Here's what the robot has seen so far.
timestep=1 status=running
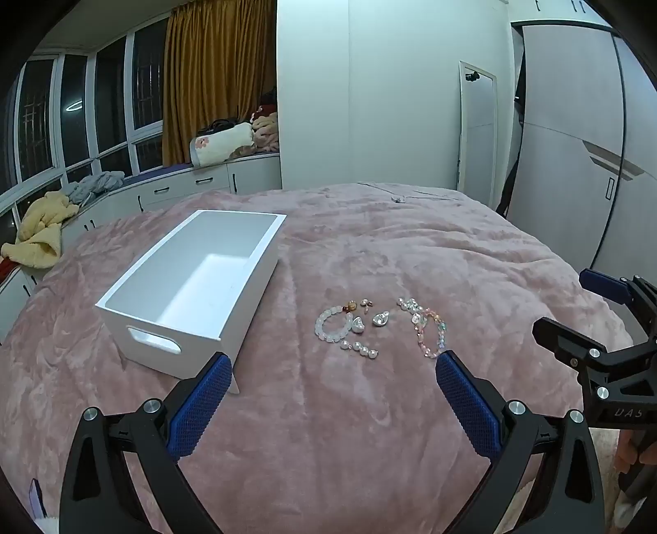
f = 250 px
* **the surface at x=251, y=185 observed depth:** 159.0 cm
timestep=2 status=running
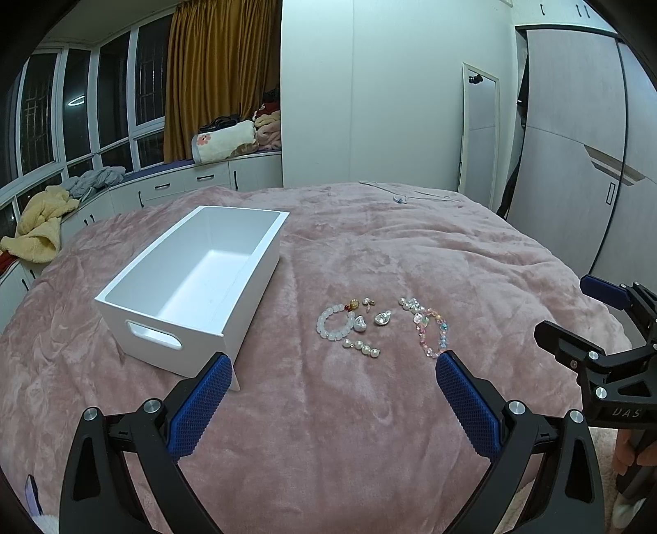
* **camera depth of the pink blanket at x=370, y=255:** 51.5 cm
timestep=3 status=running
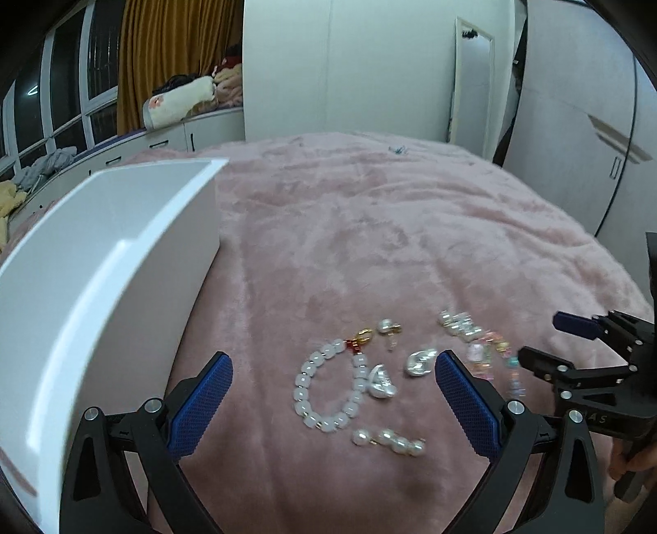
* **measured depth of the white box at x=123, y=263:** 9.1 cm
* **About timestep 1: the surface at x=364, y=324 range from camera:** 37.0 cm
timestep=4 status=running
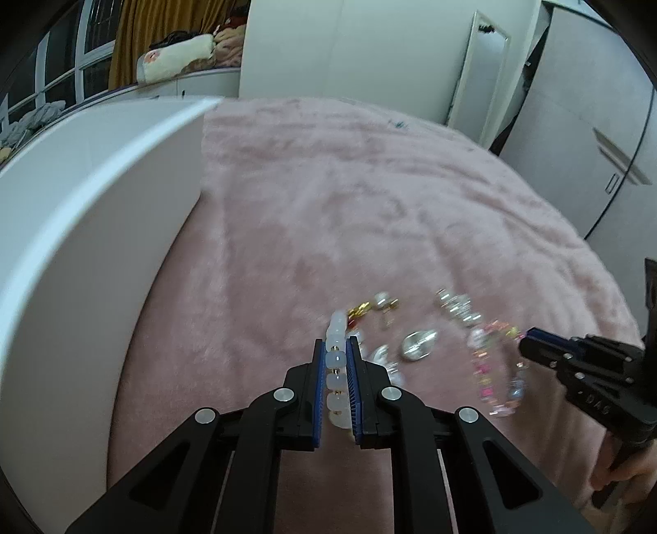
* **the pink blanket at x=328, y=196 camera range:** 25.2 cm
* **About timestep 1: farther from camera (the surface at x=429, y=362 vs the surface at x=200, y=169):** the surface at x=200, y=169
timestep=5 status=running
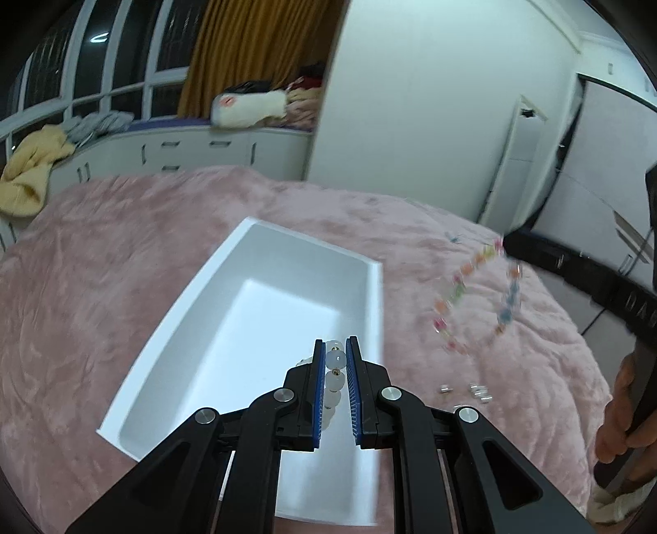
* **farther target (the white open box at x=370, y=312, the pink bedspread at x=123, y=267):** the pink bedspread
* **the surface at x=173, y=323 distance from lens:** 16.9 cm
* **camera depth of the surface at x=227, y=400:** 23.2 cm
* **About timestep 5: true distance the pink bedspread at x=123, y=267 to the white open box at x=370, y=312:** 37.5 cm
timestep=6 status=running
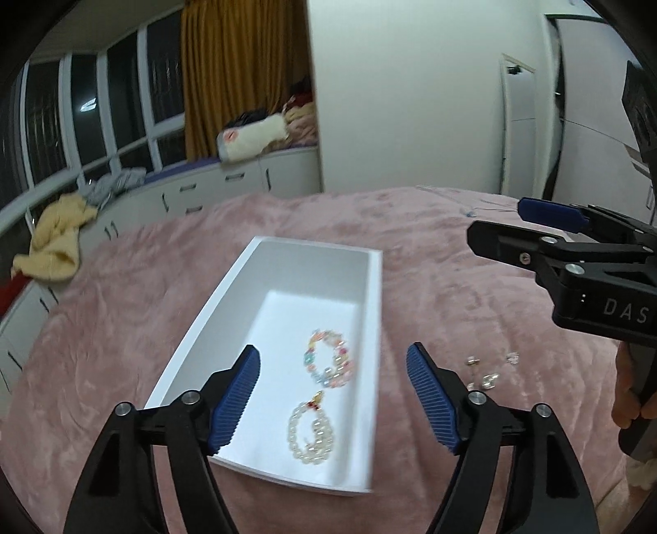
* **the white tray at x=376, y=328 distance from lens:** 23.7 cm
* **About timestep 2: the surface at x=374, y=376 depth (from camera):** 29.5 cm
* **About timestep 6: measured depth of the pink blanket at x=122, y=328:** 37.4 cm
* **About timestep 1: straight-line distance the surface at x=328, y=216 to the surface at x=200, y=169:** 132.5 cm
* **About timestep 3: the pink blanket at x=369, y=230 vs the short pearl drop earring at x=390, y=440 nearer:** the short pearl drop earring
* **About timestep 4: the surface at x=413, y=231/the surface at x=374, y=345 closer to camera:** the surface at x=374, y=345
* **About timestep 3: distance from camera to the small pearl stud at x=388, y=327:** 20.3 cm
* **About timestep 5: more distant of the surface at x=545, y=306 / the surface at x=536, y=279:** the surface at x=536, y=279
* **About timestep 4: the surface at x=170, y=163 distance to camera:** 11.8 cm
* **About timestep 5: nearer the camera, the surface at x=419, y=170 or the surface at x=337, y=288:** the surface at x=337, y=288
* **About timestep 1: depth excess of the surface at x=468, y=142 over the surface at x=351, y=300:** 98.4 cm
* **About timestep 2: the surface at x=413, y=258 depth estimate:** 51.0 cm
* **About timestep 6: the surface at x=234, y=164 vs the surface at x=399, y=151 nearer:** the surface at x=399, y=151
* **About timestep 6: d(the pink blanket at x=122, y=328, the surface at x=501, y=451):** 65.9 cm
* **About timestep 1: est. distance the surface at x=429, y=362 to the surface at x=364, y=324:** 11.1 cm
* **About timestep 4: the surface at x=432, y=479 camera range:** 4.0 cm
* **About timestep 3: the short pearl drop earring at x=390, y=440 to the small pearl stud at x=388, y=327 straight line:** 9.3 cm
